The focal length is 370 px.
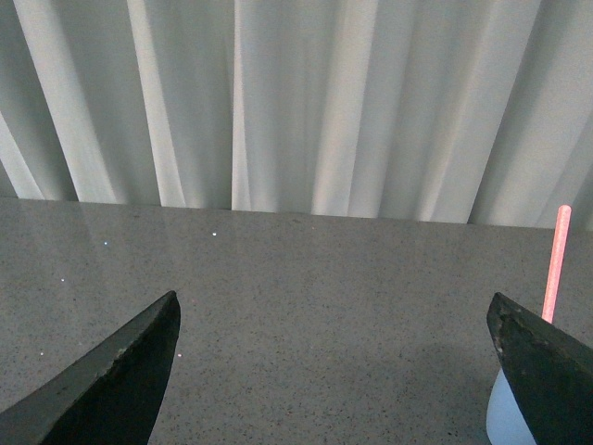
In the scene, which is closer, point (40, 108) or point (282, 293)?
point (282, 293)

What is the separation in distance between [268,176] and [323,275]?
21.7cm

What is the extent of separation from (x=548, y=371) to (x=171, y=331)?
0.087 m

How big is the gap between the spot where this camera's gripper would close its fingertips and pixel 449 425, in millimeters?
328

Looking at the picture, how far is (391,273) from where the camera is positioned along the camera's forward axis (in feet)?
1.788

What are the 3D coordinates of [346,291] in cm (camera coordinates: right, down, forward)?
(6.9, 8.7, 50.9)

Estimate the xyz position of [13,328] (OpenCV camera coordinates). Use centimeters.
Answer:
(-33.4, 11.9, 43.3)

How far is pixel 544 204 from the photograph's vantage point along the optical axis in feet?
2.117

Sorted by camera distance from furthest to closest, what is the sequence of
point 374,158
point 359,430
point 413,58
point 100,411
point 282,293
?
1. point 374,158
2. point 413,58
3. point 282,293
4. point 359,430
5. point 100,411

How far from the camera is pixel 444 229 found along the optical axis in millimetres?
662

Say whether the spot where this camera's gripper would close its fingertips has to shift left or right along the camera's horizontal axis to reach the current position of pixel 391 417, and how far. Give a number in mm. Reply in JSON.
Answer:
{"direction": "right", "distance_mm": 83}

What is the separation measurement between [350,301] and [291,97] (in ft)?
1.086

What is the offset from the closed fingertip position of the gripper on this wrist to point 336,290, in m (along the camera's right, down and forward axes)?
(0.047, 0.065, 0.409)

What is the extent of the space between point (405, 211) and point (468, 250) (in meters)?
0.137

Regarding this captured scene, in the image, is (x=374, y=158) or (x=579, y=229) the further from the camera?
(x=579, y=229)

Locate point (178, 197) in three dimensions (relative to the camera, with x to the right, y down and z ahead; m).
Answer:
(-0.217, -0.055, 0.682)

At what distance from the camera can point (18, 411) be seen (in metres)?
0.060

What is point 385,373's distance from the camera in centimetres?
39.7

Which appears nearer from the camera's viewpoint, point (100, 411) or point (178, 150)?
point (100, 411)

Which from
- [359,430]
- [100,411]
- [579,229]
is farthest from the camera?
[579,229]

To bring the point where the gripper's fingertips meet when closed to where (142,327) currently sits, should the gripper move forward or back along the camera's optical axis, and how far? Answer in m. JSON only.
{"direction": "back", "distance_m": 0.020}

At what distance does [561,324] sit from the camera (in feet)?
1.532

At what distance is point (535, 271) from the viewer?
1.844 feet

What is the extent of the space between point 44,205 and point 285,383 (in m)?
0.599

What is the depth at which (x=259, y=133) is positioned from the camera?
1.975ft

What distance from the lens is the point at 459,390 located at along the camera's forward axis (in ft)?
1.250

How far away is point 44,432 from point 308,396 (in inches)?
13.65
